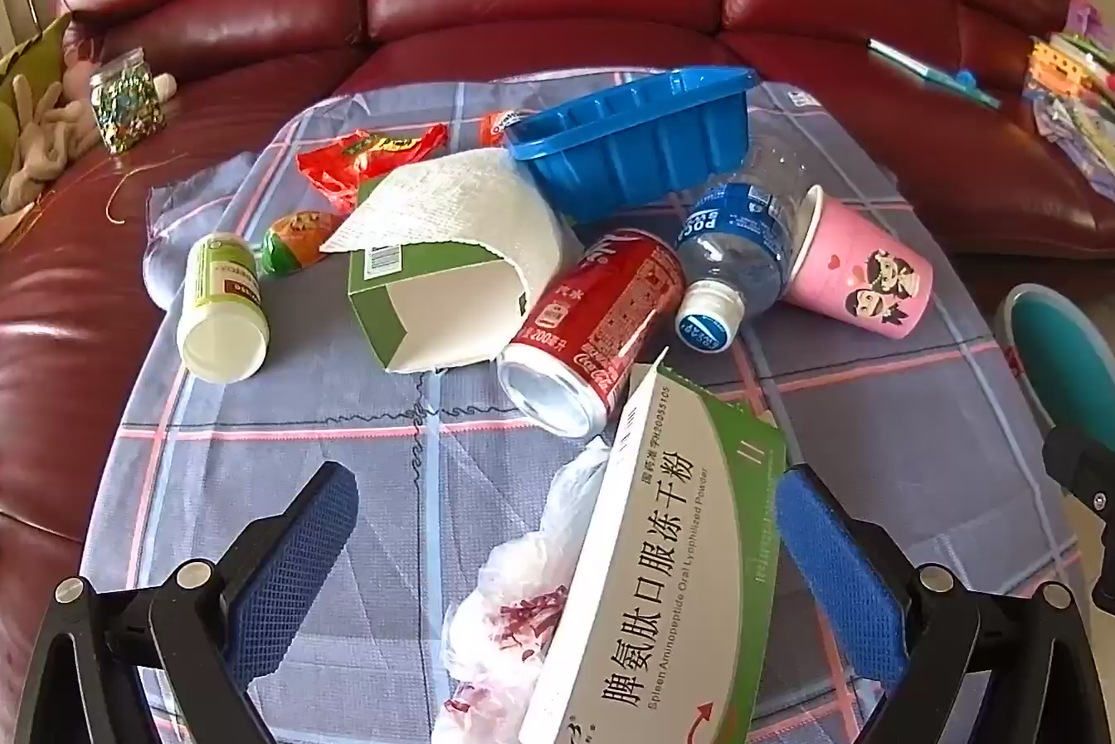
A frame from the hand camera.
Which side edge of the image does the pink paper cup at pixel (869, 269) manage to be nearer to than the white bottle at pixel (221, 305), right or left? Format: JSON
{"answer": "right"}

Moving the white bottle at pixel (221, 305) only sideways to close the gap with the pink paper cup at pixel (869, 269), does it go right or left? Format: JSON
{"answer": "right"}

If this photo were mirrored side-to-side, on which side of centre would the blue-labelled bottle at pixel (735, 255) be: right or left? Format: JSON
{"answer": "left"}

